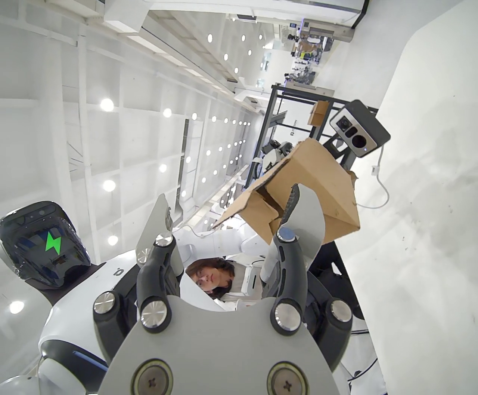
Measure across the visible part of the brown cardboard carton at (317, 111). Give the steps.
Actual size ~ 18.1 cm
Endpoints: (314, 125), (321, 101)
Size in pixels = sqrt((321 - 314)**2 + (125 - 101)**2) = 25 px
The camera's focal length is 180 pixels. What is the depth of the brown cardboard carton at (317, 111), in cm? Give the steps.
Depth = focal length * actual size / size in pixels = 180 * 18.1 / 25 = 130.3 cm
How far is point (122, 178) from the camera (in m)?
3.680
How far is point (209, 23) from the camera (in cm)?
395.0
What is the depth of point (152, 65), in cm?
346.3
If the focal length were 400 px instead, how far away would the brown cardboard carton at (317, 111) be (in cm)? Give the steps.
Depth = focal length * actual size / size in pixels = 400 * 18.1 / 25 = 289.6 cm
